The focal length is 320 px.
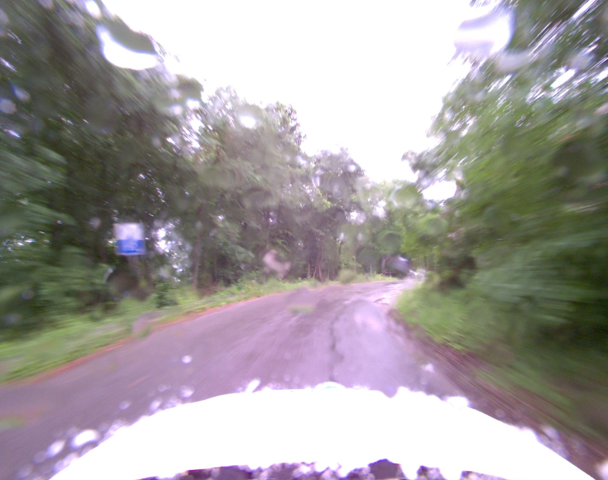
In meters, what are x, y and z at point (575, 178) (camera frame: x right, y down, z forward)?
(3.32, -0.73, 3.85)

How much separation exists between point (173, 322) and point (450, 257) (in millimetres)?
8643

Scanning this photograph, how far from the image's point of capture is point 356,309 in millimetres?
12509

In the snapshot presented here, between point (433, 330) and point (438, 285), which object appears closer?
point (433, 330)

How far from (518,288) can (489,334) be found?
2076 mm

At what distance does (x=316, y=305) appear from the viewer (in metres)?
13.8

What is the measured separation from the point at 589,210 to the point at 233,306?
467 inches

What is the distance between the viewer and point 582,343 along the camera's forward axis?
12.6 ft

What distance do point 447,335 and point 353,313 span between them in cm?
533

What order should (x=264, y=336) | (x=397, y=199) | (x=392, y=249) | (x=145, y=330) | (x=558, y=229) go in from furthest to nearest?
(x=392, y=249)
(x=397, y=199)
(x=145, y=330)
(x=264, y=336)
(x=558, y=229)

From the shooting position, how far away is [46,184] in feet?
26.7

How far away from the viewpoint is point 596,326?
4.09 meters

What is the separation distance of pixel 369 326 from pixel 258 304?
664 cm

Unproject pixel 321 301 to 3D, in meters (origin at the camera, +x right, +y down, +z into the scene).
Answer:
(0.93, 3.14, 15.86)

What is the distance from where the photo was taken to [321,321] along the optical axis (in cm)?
945

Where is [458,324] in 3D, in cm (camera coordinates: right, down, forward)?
(327, 176, 644)

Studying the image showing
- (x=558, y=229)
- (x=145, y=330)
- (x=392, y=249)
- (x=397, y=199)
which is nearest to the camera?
(x=558, y=229)

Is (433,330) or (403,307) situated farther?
(403,307)

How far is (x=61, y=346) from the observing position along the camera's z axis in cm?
552

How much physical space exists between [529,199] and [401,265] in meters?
73.4

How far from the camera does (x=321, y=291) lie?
74.4 feet

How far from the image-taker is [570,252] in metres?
4.05

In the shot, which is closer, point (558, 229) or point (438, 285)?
point (558, 229)
